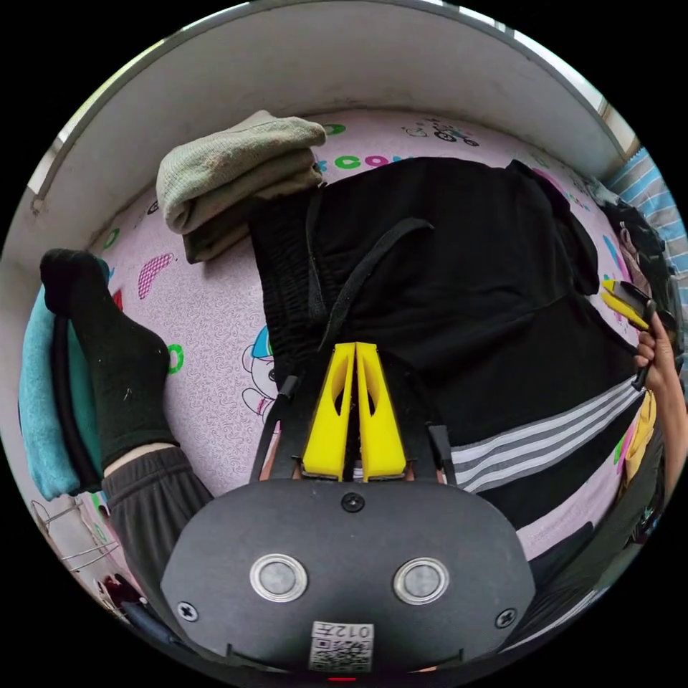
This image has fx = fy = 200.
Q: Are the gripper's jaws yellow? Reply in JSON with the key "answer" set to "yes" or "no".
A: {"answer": "yes"}
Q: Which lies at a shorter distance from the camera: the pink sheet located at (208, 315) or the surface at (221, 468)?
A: surface at (221, 468)
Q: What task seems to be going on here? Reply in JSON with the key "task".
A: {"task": "folding clothes"}
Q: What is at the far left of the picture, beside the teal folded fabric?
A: It is a person's foot in a black sock.
